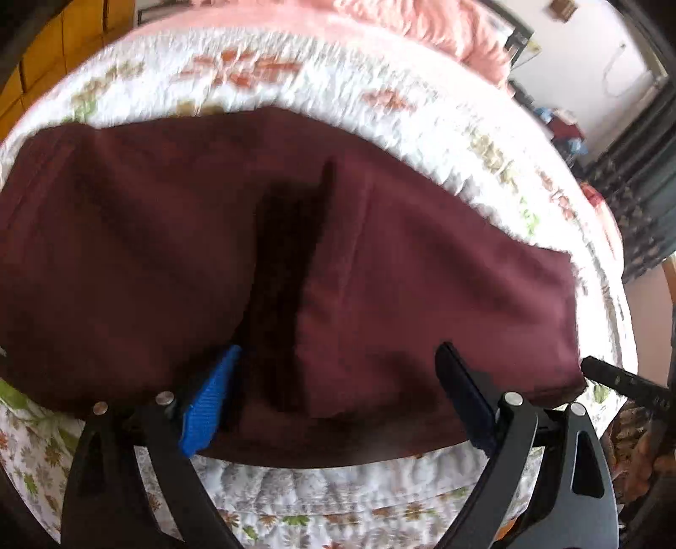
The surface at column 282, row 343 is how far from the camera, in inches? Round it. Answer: 4 in
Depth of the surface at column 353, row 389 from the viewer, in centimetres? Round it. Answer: 10 cm
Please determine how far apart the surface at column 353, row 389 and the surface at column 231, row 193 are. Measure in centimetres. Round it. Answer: 12 cm
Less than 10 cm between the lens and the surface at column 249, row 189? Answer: No
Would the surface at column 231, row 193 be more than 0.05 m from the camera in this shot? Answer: Yes
